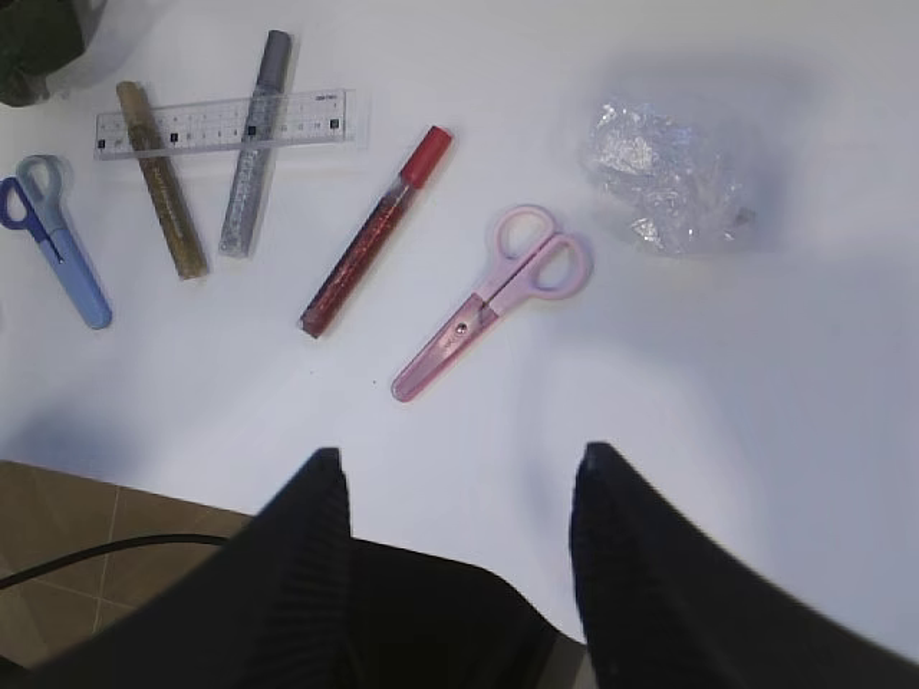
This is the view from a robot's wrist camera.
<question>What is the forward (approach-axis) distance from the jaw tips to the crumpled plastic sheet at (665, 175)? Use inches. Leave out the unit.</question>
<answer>8.2</answer>
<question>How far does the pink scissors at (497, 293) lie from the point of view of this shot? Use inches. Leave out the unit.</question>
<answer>14.1</answer>
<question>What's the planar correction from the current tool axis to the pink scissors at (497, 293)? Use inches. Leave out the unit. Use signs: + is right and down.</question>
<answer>1.0, 2.5</answer>
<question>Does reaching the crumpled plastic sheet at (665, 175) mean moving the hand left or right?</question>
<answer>right</answer>
